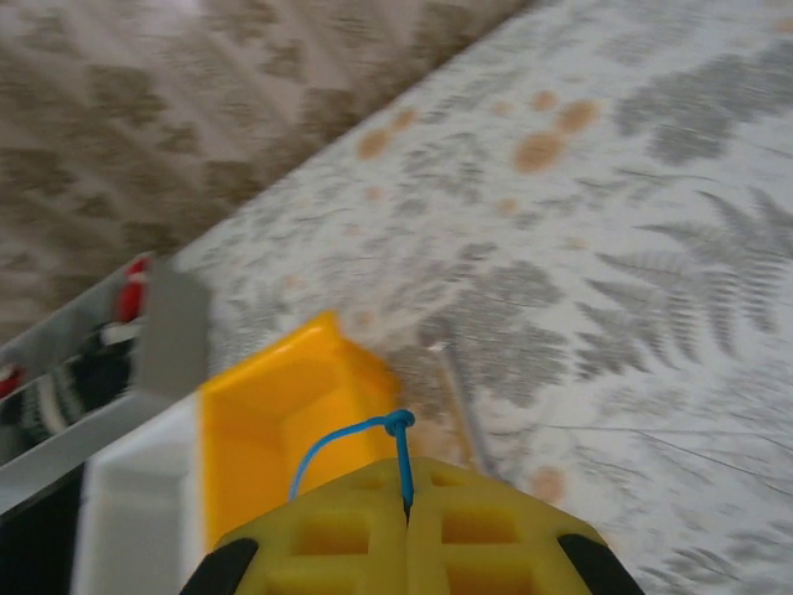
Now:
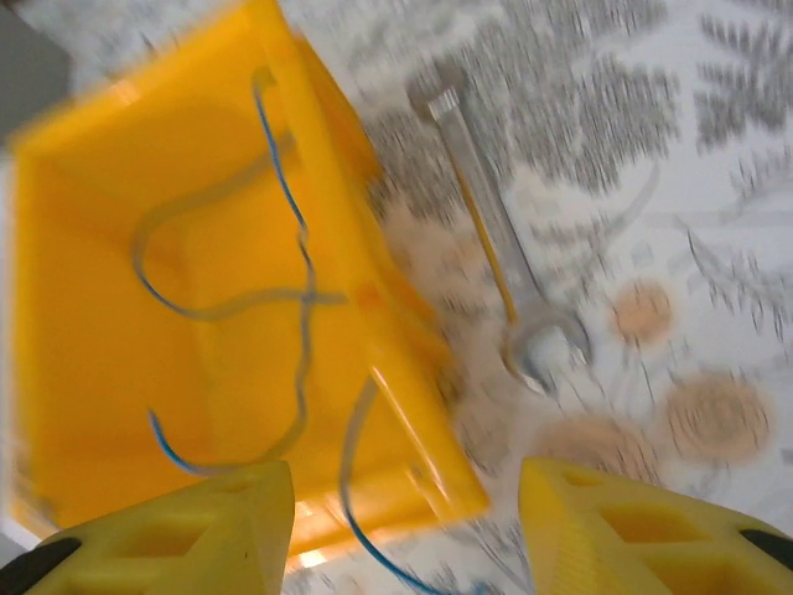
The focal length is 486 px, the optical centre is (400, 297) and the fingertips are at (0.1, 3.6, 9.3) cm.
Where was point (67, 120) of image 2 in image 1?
[229, 376]
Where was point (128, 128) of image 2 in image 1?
[257, 377]
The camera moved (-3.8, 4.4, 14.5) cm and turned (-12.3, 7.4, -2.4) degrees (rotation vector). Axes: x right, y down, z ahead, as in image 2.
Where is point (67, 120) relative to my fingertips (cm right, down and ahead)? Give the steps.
Same point in image 1: (229, 376)
Lens distortion: small
Corrected for the turn = (229, 376) rotated by (12.3, -7.4, 2.4) degrees = (156, 263)
Parallax in y = 263 - 120 = 143 px
Pixels from centre = 263 - 297 = -34 px
Depth = (focal length · move down - pixels from centre · move ahead) / parallax = (486 · 4.4 - (-34) · 14.5) / 143 = (2138.4 - (-493)) / 143 = 2631.4 / 143 = 18.4 cm
Right of the camera ≈ -12.8 cm
Down from the camera ≈ -6.8 cm
Offset = (right, down, depth) - fingertips = (-12.8, -6.8, 18.4) - (0.1, 3.6, 9.3) = (-12.9, -10.4, 9.1) cm
Would closing now pinch that exact spot? no
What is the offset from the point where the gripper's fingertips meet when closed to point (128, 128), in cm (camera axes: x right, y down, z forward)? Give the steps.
Same point in image 1: (257, 377)
Lens distortion: small
Corrected for the turn = (257, 377) rotated by (12.3, -7.4, 2.4) degrees = (186, 265)
Parallax in y = 265 - 128 = 137 px
Pixels from centre = 265 - 297 = -32 px
Depth = (focal length · move down - pixels from centre · move ahead) / parallax = (486 · 4.4 - (-32) · 14.5) / 137 = (2138.4 - (-464)) / 137 = 2602.4 / 137 = 19.0 cm
Right of the camera ≈ -10.8 cm
Down from the camera ≈ -6.7 cm
Offset = (right, down, depth) - fingertips = (-10.8, -6.7, 19.0) - (0.1, 3.6, 9.3) = (-10.9, -10.3, 9.7) cm
Would closing now pinch that exact spot? no
